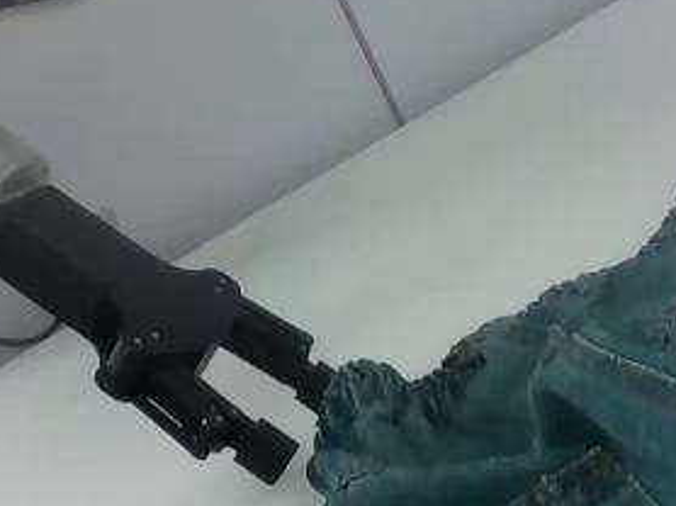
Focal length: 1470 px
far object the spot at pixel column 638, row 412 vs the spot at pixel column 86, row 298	The spot at pixel column 86, row 298.
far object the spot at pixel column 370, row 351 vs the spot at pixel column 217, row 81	The spot at pixel column 217, row 81.
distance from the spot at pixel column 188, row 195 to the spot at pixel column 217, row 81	2.9 inches.
